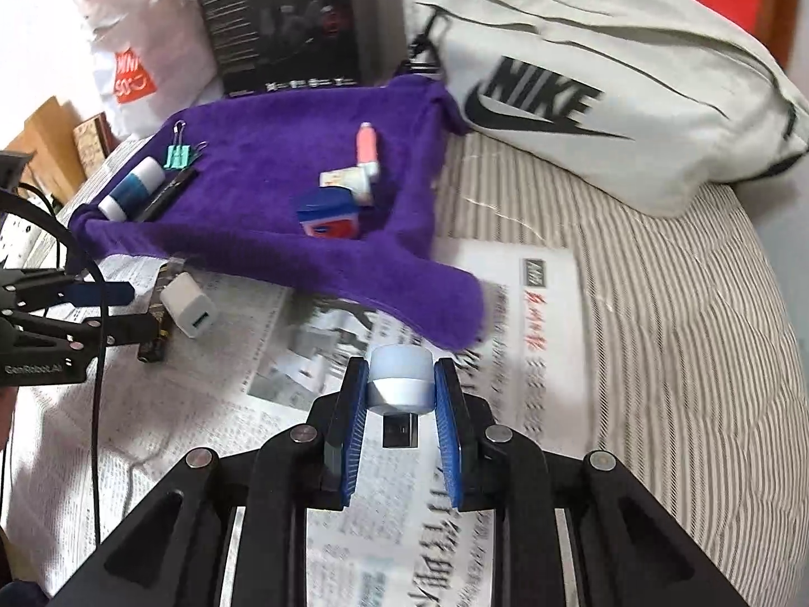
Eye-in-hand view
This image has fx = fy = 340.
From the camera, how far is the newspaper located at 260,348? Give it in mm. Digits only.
185
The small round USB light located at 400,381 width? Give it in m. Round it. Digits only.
0.02
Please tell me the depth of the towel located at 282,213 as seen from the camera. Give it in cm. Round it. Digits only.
24
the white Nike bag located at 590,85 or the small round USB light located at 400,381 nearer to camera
small round USB light
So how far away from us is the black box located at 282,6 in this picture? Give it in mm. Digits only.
288
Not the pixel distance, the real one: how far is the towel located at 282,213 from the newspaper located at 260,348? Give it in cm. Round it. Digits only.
11
